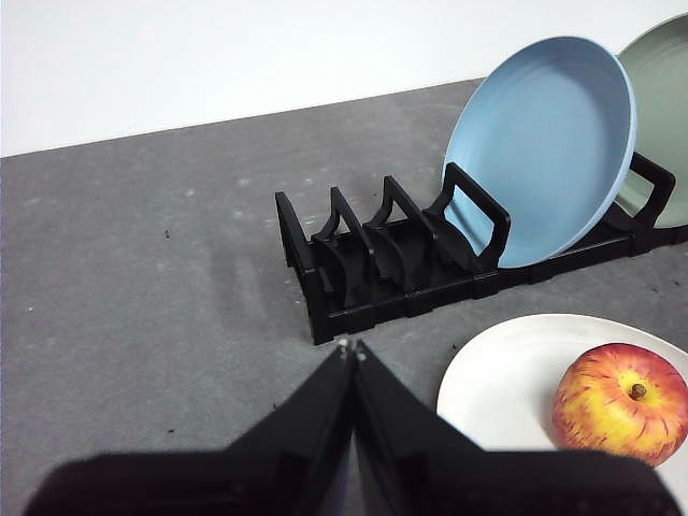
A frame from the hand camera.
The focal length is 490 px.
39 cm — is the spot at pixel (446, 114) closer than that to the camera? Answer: No.
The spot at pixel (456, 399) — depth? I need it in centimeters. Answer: 33.3 cm.
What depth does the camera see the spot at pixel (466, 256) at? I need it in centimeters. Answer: 44.2 cm.
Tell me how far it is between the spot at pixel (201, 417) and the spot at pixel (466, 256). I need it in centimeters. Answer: 25.7 cm.
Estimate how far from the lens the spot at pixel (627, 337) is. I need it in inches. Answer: 14.5 in.
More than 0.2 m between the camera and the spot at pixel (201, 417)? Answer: Yes.
